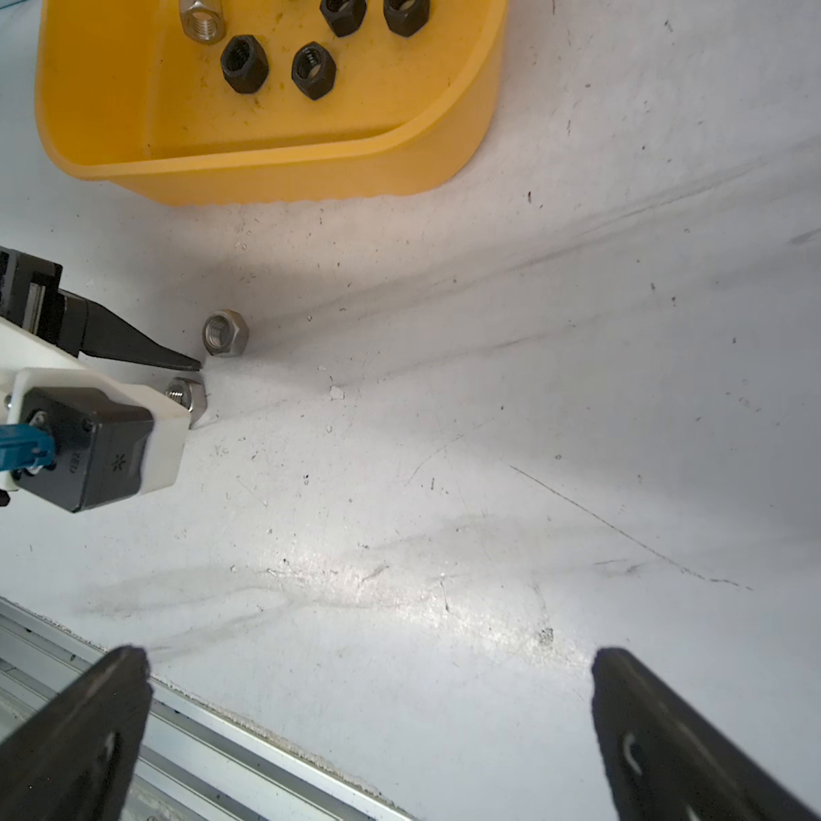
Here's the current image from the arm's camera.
Prompt: Which side of centre would the silver nut seen at (225, 332) appear on in a copy of this photo wrongly mirrored left-to-right twice, right or left?
Response: left

Prompt: If the photo is revealed on screen with a downward wipe, which of the black nut seen at (312, 63) or the silver nut seen at (225, 332) shows up first?
Response: the black nut

